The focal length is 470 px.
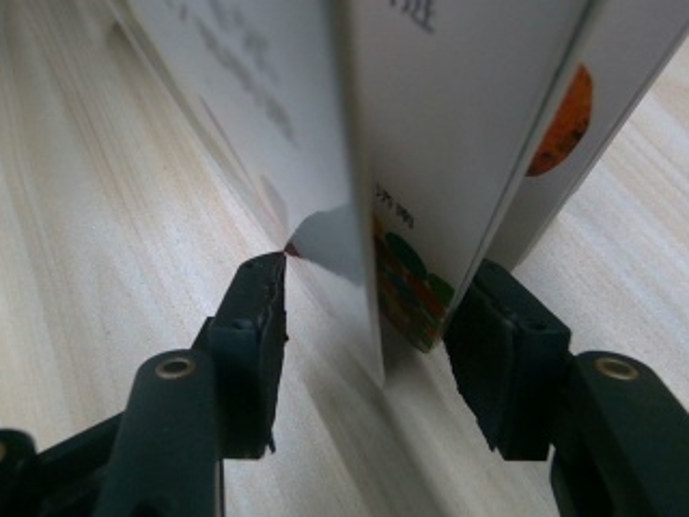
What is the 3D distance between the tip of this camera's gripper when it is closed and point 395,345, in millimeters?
25

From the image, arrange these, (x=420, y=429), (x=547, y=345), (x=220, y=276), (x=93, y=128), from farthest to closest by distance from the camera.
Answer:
(x=93, y=128), (x=220, y=276), (x=420, y=429), (x=547, y=345)

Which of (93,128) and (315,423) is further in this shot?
(93,128)

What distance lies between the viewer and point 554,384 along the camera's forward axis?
71 millimetres

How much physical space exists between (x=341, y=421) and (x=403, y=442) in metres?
0.02

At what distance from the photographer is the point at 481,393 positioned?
8.1 centimetres

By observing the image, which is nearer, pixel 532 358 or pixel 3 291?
pixel 532 358

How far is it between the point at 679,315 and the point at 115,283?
0.16 meters

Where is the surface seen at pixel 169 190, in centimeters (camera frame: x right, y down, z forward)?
(-5.9, -2.3, 15.3)

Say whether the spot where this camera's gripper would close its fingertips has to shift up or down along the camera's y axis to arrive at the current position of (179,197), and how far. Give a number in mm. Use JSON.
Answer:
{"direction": "up", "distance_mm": 27}

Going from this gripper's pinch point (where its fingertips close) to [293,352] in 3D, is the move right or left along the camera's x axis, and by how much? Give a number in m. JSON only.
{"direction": "left", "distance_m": 0.018}

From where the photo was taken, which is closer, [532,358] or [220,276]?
[532,358]

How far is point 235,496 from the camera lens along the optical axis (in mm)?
118

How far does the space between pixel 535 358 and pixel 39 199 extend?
164mm

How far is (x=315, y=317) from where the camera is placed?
132 millimetres

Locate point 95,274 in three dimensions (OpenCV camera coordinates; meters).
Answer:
(-0.079, 0.005, 0.145)

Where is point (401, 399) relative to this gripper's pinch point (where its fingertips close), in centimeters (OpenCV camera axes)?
(1.1, 3.0, 1.0)

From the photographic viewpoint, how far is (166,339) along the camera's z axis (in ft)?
0.44

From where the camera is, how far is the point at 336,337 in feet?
0.43

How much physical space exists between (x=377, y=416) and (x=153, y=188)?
0.336 feet

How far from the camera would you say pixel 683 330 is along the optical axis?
12.2 centimetres

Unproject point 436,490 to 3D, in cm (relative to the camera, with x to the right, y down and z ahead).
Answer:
(2.2, 5.6, 11.4)

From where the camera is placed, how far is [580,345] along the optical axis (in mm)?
123

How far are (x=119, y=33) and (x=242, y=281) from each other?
0.506 ft

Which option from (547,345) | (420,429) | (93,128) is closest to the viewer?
(547,345)

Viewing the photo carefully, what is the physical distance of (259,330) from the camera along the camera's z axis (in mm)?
71
